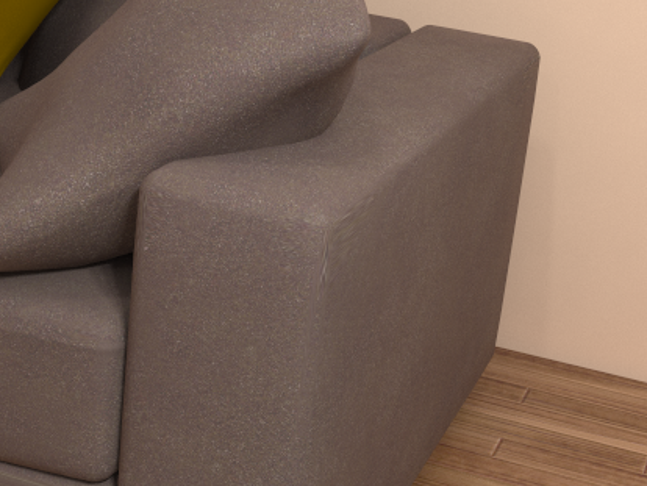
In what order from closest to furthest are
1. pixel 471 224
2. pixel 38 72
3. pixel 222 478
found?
pixel 222 478 → pixel 471 224 → pixel 38 72

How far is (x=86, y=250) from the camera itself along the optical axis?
1.86 meters

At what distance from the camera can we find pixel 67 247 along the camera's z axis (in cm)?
183

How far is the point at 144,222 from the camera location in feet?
5.66

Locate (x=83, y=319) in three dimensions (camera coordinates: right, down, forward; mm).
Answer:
(-309, 98, 1812)

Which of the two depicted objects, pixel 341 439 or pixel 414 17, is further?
pixel 414 17

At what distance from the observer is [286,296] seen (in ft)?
5.52

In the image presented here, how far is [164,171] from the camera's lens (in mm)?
1725

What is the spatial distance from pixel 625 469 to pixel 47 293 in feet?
4.36

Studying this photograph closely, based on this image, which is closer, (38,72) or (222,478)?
(222,478)

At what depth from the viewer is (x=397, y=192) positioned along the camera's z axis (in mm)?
1897

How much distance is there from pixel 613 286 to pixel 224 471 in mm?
1493

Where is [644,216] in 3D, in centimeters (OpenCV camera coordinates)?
(70, -6, 298)

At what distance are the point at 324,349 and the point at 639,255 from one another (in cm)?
146

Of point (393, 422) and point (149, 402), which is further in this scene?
point (393, 422)

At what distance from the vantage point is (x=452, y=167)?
218 centimetres

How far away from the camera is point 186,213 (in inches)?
66.9

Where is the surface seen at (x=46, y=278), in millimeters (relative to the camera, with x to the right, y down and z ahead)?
(-374, 48, 1897)

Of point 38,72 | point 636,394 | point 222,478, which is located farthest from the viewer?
point 636,394

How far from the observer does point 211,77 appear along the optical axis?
1.72m

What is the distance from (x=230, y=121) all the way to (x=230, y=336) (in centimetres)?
27

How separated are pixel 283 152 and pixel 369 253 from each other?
0.18 metres

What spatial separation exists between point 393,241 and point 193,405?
366 millimetres
